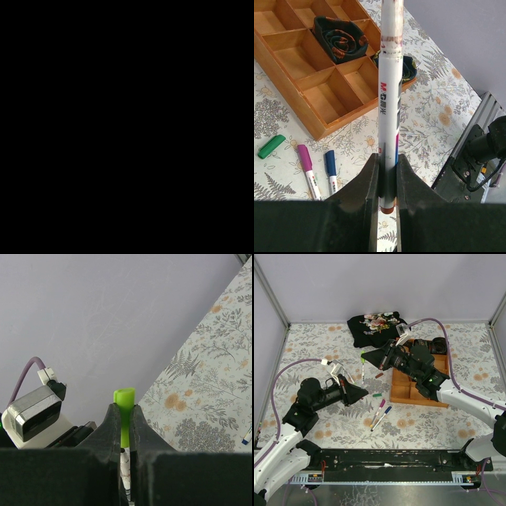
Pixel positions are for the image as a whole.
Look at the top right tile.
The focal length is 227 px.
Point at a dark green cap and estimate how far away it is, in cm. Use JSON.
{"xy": [270, 146], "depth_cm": 31.4}
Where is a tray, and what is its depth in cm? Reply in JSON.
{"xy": [325, 98], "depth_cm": 40.6}
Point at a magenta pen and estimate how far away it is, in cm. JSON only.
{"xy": [306, 163], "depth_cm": 33.1}
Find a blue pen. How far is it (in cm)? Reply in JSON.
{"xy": [330, 167], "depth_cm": 35.0}
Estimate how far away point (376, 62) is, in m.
0.453
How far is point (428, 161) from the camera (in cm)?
49.0
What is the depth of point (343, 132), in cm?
40.0
